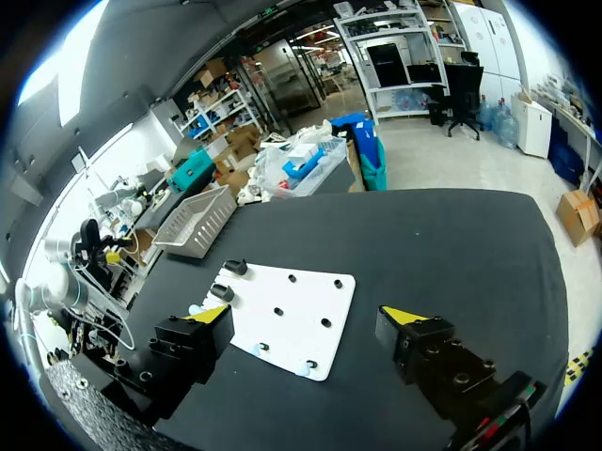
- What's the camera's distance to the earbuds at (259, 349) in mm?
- roughly 260 millimetres
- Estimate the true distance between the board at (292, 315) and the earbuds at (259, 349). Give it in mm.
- roughly 77 millimetres
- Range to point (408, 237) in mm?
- roughly 294 millimetres
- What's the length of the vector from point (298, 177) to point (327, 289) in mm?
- roughly 593 millimetres
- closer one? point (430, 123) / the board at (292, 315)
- the board at (292, 315)
